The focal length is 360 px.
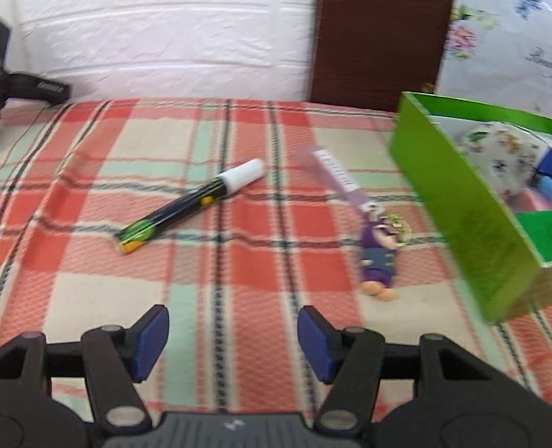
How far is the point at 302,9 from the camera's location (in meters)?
0.368

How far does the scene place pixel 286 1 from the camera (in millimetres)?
360

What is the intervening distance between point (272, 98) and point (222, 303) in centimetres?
31.3

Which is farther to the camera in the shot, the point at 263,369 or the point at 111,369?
the point at 263,369

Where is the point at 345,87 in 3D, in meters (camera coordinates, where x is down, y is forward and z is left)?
(-0.169, 0.425, -0.089)

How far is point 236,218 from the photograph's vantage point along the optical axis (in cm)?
26.5

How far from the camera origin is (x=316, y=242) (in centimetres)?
25.9

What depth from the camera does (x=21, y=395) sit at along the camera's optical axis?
5.4 centimetres

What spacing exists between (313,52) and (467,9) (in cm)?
21.2

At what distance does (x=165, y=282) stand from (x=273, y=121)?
0.228 m

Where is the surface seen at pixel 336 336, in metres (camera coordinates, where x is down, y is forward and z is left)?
(0.033, 0.104, -0.019)

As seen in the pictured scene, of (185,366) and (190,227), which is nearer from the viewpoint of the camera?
(185,366)

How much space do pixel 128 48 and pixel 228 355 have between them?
0.369 meters

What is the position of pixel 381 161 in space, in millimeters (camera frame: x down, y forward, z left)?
(-61, 345, -105)

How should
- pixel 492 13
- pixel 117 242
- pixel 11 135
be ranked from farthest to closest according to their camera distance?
1. pixel 492 13
2. pixel 11 135
3. pixel 117 242

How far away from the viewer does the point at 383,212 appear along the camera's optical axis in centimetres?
27.8

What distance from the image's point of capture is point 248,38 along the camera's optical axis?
38.8 cm

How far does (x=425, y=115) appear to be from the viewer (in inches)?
10.94

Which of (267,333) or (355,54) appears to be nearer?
(267,333)

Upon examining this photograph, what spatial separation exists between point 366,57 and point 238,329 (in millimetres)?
352

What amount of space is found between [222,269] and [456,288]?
0.549 feet

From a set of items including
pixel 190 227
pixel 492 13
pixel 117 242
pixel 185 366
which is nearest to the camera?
pixel 185 366

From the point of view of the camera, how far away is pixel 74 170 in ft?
0.908
